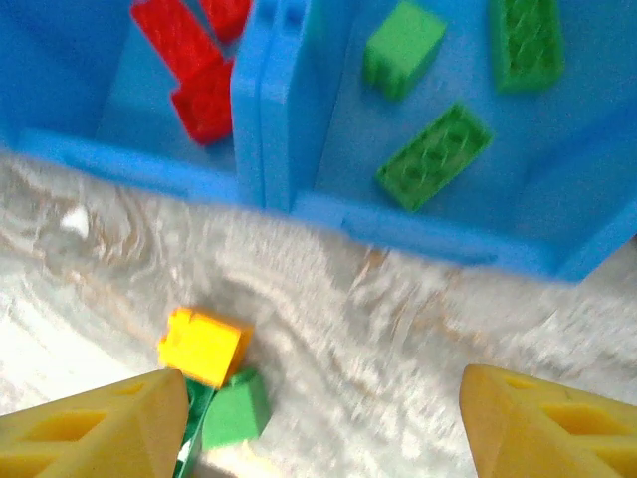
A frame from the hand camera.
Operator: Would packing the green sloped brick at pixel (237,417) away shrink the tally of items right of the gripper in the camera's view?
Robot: No
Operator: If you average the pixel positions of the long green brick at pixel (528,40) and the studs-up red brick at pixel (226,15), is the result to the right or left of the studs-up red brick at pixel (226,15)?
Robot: Right
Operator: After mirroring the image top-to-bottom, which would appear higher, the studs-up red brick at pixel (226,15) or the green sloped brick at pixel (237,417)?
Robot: The green sloped brick
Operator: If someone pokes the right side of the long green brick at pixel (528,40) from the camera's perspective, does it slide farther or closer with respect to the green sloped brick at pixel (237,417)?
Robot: Closer
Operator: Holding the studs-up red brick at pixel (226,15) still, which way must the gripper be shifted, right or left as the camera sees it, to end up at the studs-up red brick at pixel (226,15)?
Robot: Left
